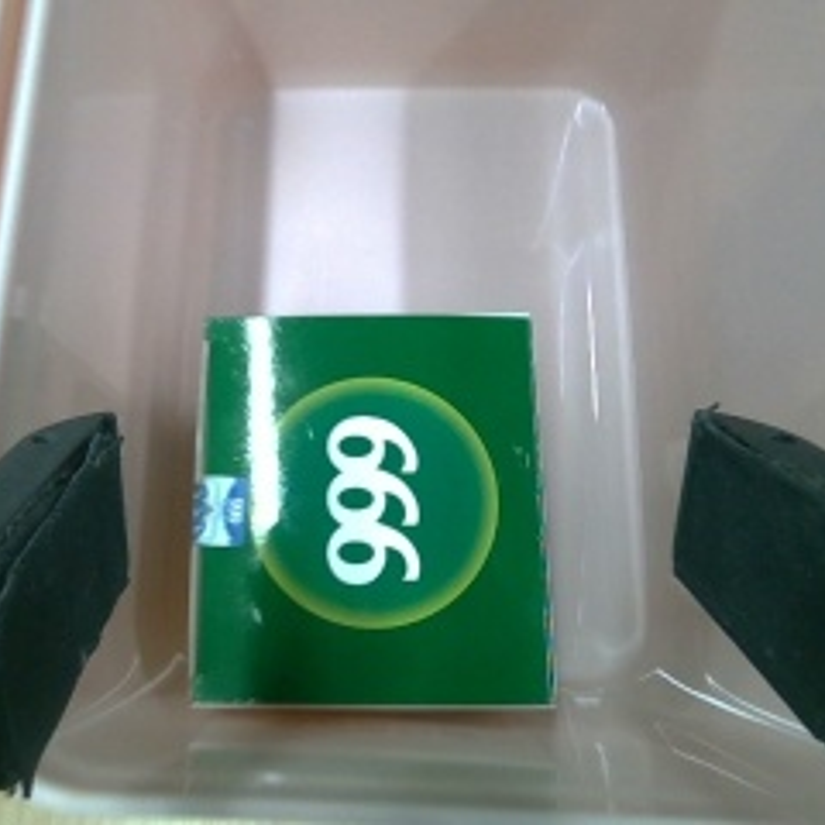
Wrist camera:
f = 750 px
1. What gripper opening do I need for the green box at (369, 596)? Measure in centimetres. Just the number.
7.4
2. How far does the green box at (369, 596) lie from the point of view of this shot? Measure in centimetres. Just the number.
15.5
